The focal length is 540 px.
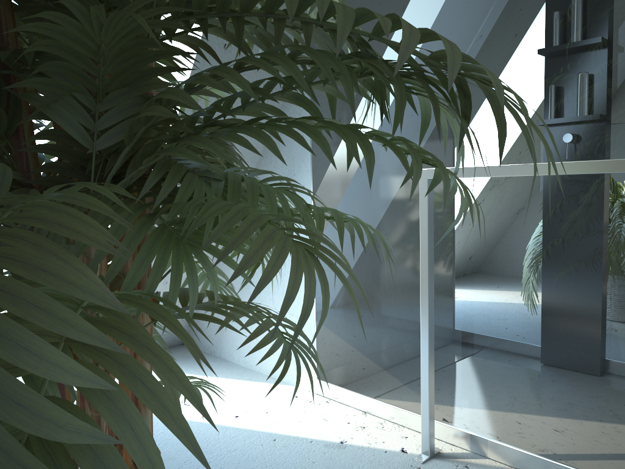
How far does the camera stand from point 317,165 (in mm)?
2046

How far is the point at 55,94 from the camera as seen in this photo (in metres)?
0.53

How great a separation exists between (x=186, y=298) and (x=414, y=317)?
1.20m

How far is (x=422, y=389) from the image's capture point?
161cm

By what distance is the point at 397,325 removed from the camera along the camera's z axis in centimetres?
183

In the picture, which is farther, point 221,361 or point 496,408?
point 221,361

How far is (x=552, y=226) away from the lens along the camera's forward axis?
56.1 inches

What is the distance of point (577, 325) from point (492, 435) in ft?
1.44

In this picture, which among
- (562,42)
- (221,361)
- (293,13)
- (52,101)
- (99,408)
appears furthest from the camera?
(221,361)

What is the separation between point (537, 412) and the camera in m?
1.49

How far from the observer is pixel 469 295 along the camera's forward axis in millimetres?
1617

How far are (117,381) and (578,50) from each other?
211 centimetres

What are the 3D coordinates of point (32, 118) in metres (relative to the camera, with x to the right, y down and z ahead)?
(-0.27, -0.11, 0.53)

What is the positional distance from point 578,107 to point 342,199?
0.85m

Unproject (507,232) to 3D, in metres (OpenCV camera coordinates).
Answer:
(0.55, 0.00, 1.52)

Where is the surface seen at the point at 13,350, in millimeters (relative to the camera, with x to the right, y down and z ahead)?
(-127, 49, 230)

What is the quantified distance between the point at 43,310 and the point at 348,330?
1.79 meters

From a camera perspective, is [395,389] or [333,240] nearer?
[395,389]

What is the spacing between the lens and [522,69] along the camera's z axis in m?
1.45

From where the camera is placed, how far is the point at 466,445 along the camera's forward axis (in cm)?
166

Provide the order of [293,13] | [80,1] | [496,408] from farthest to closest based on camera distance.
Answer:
1. [496,408]
2. [80,1]
3. [293,13]

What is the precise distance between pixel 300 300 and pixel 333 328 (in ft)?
0.66

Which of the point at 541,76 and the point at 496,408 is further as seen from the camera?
the point at 496,408
